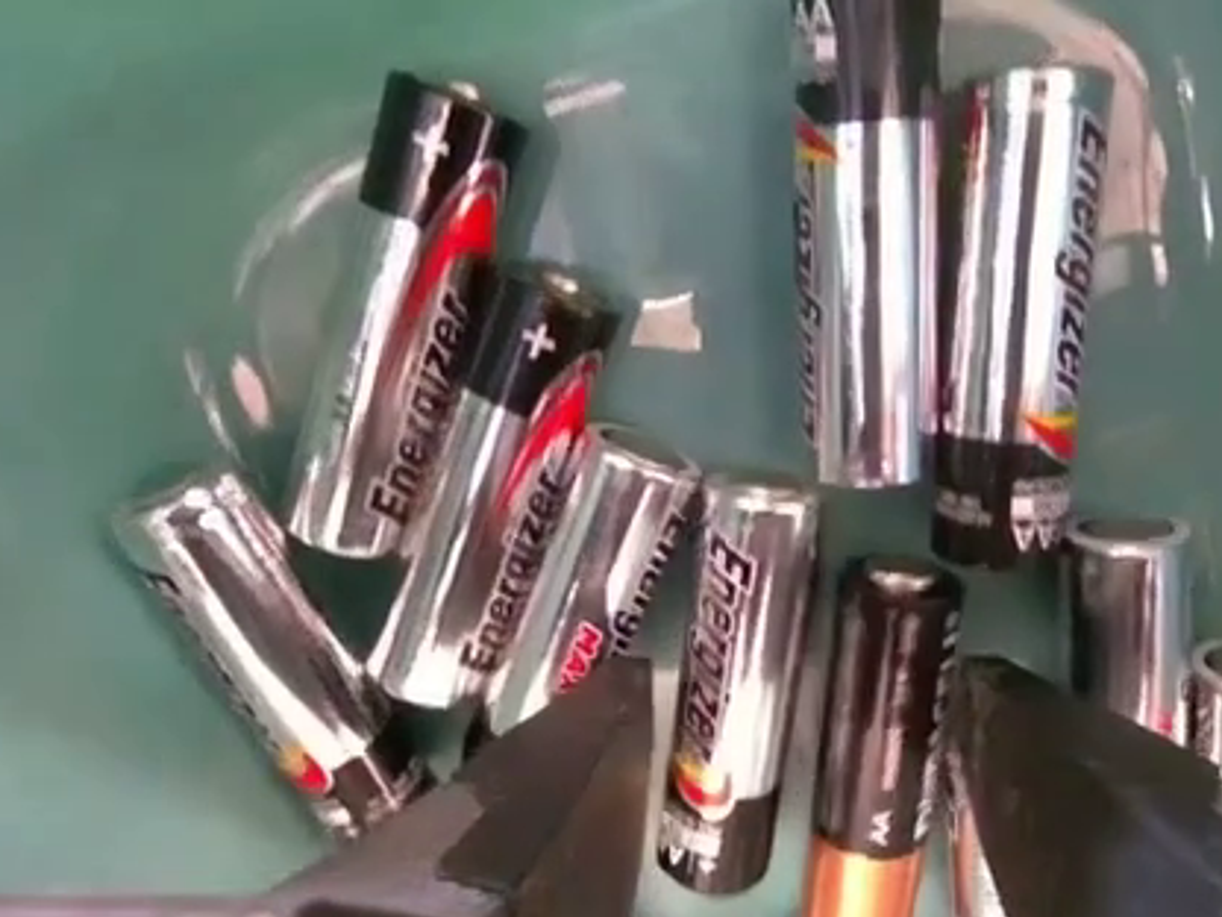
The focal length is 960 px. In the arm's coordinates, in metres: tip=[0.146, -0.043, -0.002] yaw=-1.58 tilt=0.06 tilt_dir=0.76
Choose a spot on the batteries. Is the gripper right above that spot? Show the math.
Batteries: pixel (756, 559)
Where the gripper would land: (819, 702)
Gap right in the picture ≈ -0.008 m
Gap up in the picture ≈ 0.019 m
Picture right, in the arm's axes = (cos(yaw), sin(yaw)) = (cos(-1.58), sin(-1.58)) = (-0.009, -1.000)
Picture up, in the arm's axes = (-sin(yaw), cos(yaw)) = (1.000, -0.009)
Move = gap right × picture right + gap up × picture up = -0.008 × (-0.009, -1.000) + 0.019 × (1.000, -0.009) = (0.019, 0.008) m
Goal = tip + move = (0.146, -0.043) + (0.019, 0.008) = (0.165, -0.035) m
Distance to move = √(0.019² + 0.008²) = 0.021 m
Lined up (within 0.02 m)? 0.021 ≥ 0.02, so no
